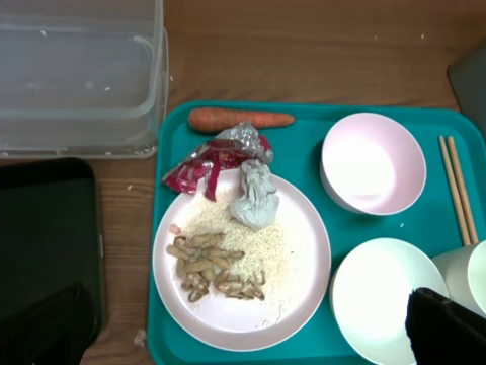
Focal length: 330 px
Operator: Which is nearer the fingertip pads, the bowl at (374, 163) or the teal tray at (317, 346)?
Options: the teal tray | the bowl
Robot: the teal tray
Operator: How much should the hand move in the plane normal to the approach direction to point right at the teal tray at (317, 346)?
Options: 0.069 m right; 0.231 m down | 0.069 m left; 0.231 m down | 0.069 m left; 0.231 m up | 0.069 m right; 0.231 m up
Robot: 0.069 m right; 0.231 m down
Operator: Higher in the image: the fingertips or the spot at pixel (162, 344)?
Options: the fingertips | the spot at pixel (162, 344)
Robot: the fingertips
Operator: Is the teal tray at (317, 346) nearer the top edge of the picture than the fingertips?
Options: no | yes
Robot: no
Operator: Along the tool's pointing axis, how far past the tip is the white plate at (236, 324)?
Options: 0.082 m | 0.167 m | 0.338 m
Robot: 0.167 m
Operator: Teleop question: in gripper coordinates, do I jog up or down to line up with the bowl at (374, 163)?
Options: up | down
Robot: down
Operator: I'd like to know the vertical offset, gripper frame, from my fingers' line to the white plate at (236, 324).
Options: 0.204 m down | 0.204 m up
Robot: 0.204 m down
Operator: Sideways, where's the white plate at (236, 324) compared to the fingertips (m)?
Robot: 0.016 m left.
